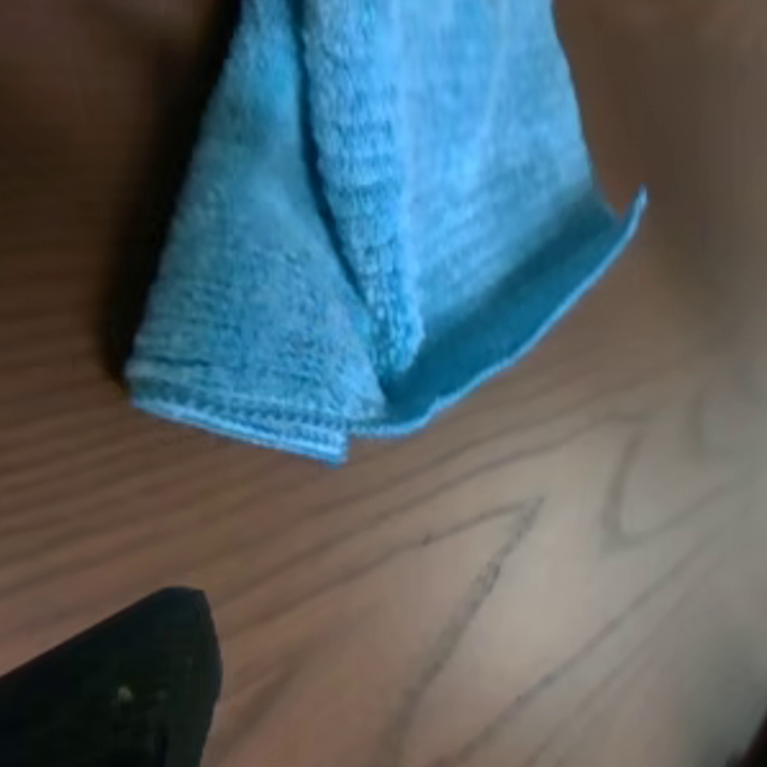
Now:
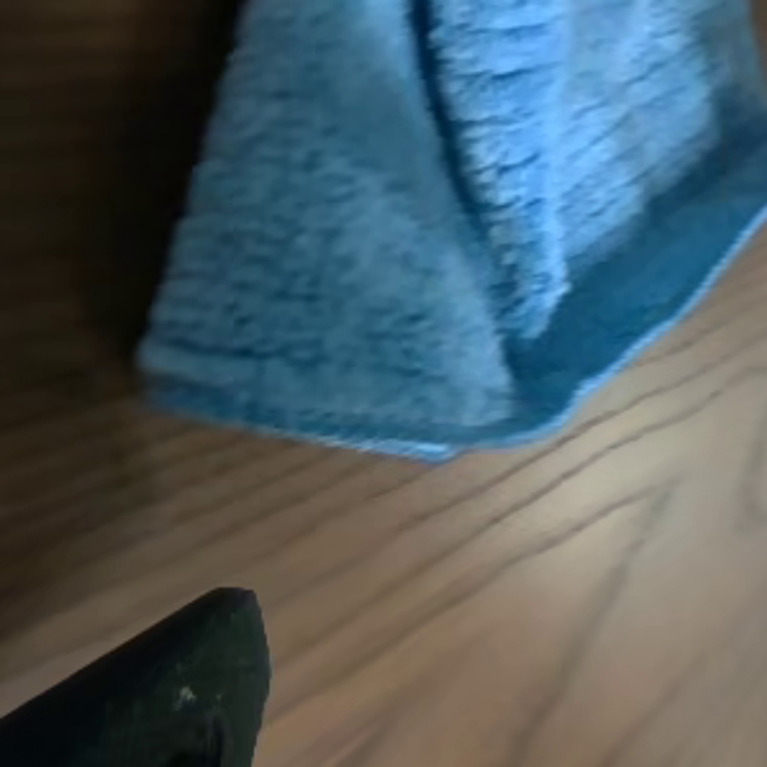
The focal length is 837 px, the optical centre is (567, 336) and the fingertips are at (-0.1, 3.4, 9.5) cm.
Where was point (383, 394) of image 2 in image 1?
[287, 391]
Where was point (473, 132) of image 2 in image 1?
[348, 225]
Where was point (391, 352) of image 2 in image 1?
[291, 365]
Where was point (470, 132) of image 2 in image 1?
[346, 225]
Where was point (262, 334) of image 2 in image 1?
[207, 350]
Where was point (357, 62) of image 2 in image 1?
[265, 184]
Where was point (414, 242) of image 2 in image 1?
[307, 296]
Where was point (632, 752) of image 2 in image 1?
[513, 725]
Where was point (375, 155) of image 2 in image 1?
[278, 239]
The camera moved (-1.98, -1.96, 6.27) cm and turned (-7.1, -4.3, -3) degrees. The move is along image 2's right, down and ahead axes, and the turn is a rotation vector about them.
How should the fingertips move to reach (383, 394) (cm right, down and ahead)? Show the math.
Same point in image 1: (287, 391)
Lens distortion: small
Corrected for the turn = (287, 391) rotated by (7.1, 4.3, 3) degrees = (355, 274)
Parallax in y = 274 - 394 = -120 px
Pixels from centre = 274 - 336 = -62 px
Depth = (focal length * move down - pixels from centre * move ahead) / parallax = (837 * (-1.96) - (-62) * 6.27) / (-120) = (-1640.52 - (-388.74)) / (-120) = -1251.78 / (-120) = 10.4 cm
Right of the camera = (x - centre x) * depth / focal length = (383 - 567) * 10.4 / 837 = -2.3 cm
Down from the camera = (y - centre y) * depth / focal length = (394 - 336) * 10.4 / 837 = 0.7 cm
Offset = (right, down, depth) - fingertips = (-2.3, 0.7, 10.4) - (-0.1, 3.4, 9.5) = (-2.2, -2.7, 0.9) cm
Would the fingertips close on that exact spot? no
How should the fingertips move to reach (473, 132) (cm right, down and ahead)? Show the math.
Same point in image 1: (348, 225)
Lens distortion: small
Corrected for the turn = (348, 225) rotated by (7.1, 4.3, 3) degrees = (418, 110)
Parallax in x = 418 - 473 = -55 px
Pixels from centre = 418 - 567 = -149 px
Depth = (focal length * move right - pixels from centre * move ahead) / parallax = (837 * (-1.98) - (-149) * 6.27) / (-55) = (-1657.26 - (-934.23)) / (-55) = -723.03 / (-55) = 13.1 cm
Right of the camera = (x - centre x) * depth / focal length = (473 - 567) * 13.1 / 837 = -1.5 cm
Down from the camera = (y - centre y) * depth / focal length = (132 - 336) * 13.1 / 837 = -3.2 cm
Offset = (right, down, depth) - fingertips = (-1.5, -3.2, 13.1) - (-0.1, 3.4, 9.5) = (-1.4, -6.6, 3.6) cm
Would the fingertips close on that exact spot? no
